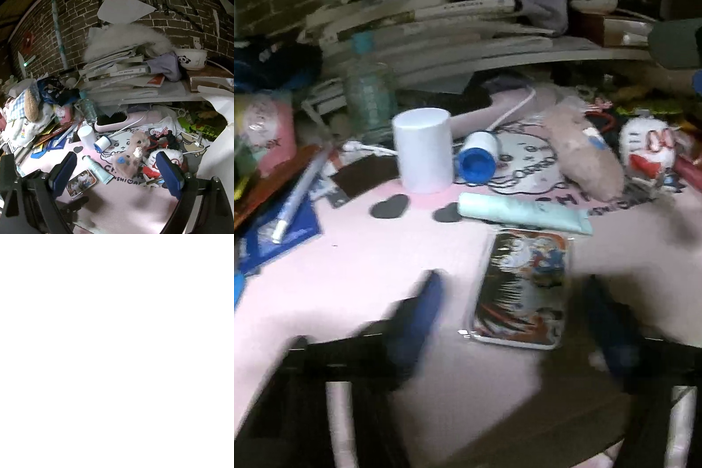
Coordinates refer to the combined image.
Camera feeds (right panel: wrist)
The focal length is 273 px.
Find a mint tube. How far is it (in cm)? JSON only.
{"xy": [523, 212], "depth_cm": 16.3}
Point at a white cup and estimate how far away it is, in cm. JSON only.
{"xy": [422, 150], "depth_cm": 16.8}
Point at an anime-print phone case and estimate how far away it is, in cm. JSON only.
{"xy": [523, 287], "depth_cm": 12.8}
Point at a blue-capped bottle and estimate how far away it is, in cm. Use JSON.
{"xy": [479, 158], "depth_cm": 19.3}
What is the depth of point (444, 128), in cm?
16.9
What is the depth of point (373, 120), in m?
0.241
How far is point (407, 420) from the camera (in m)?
0.076
